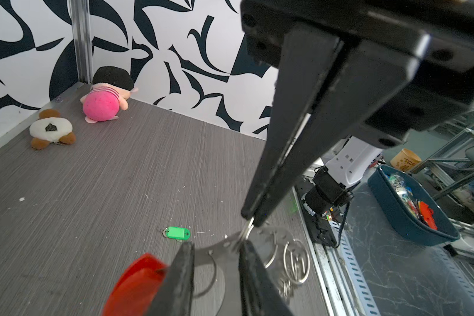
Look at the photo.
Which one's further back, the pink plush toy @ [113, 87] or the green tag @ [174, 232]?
The more distant is the pink plush toy.
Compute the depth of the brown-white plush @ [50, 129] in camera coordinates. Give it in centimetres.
It's 43.8 centimetres away.
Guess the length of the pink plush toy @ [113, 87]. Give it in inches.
Approximately 6.9 inches.
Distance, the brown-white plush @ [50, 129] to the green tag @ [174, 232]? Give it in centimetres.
My estimate is 34.8 centimetres.
